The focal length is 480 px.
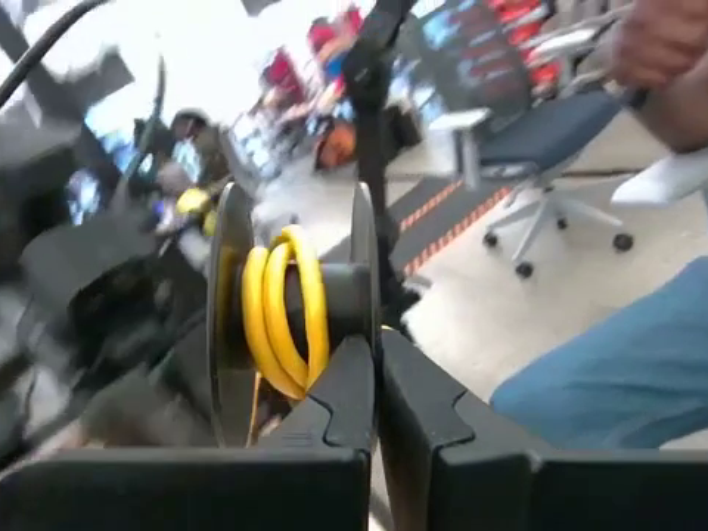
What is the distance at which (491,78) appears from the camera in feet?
6.853

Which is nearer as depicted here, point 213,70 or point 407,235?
point 407,235

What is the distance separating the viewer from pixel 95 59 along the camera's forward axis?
440.2cm

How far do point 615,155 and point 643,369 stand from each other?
2.158 metres

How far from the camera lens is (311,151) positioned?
5490 millimetres

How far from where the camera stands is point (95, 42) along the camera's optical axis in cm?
437.7

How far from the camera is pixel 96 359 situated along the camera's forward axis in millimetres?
222

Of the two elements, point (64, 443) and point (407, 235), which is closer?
point (64, 443)

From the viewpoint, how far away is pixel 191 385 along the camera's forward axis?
0.750 ft

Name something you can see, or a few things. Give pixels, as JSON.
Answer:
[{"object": "yellow cord", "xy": [285, 313]}]

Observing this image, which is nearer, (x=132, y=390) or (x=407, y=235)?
(x=132, y=390)

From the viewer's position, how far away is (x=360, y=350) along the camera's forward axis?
0.302 feet

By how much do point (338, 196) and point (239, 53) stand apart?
6.999 feet

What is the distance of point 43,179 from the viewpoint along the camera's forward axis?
0.756 feet

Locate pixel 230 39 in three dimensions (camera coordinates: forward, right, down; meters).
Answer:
(4.876, -1.275, -2.337)

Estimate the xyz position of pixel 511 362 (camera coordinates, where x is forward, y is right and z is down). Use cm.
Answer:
(163.9, 53.0, 32.7)

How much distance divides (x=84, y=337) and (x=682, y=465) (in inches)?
9.57

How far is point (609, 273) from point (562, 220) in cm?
43.9
